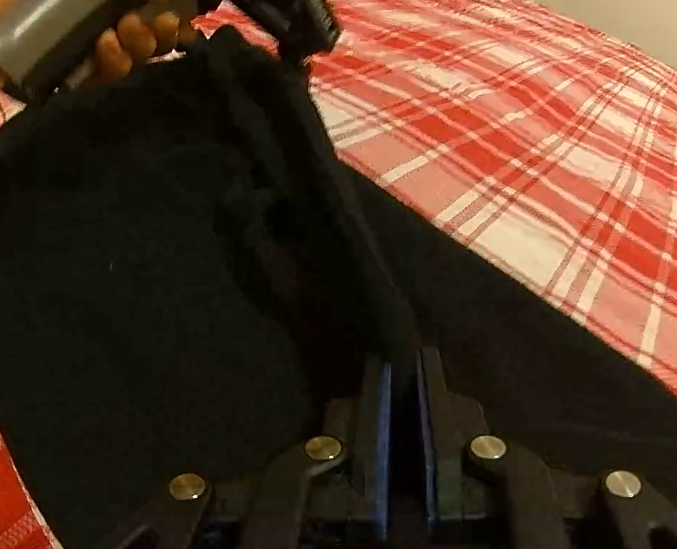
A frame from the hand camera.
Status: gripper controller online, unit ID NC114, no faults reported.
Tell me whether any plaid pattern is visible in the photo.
Yes, there is.
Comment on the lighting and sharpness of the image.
Dim, warm lighting; somewhat soft, with dark areas lacking detail.
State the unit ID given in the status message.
The unit ID is NC114.
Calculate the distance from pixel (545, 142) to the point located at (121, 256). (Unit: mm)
259 millimeters
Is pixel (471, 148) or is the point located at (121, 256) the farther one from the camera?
Pixel (471, 148)
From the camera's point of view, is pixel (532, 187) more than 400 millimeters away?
No
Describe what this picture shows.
A gripper in the foreground pinches a piece of black fabric lying on a red and white plaid cloth, while a hand holding a dark and grey device is at the top left.
